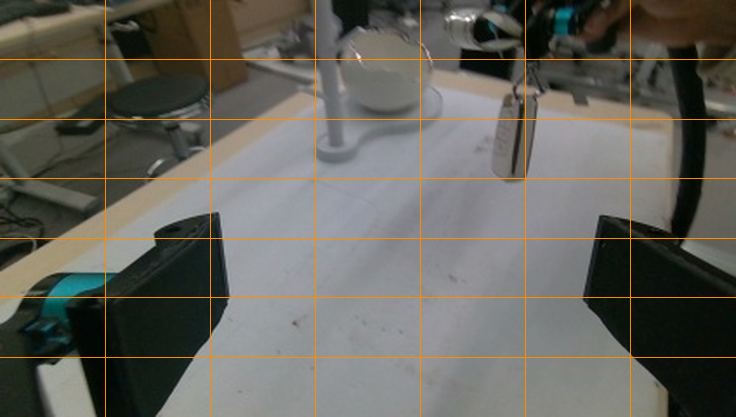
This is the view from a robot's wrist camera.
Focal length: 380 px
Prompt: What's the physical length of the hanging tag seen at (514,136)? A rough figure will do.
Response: 6 cm

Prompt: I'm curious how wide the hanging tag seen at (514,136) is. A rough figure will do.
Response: 3 cm

